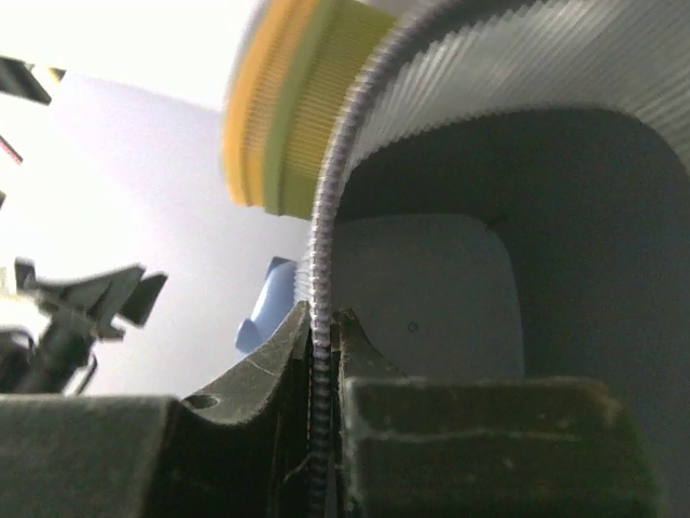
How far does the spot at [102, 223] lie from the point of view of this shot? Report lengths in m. Roughly 0.941 m.
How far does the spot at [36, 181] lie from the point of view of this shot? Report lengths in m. Roughly 0.950 m.
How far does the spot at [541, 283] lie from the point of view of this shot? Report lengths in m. Roughly 0.235 m.
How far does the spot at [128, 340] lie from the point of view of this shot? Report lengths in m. Roughly 0.896 m.
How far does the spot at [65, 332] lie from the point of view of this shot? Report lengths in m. Roughly 0.536 m.
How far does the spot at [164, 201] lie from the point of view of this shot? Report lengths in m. Roughly 0.967 m.
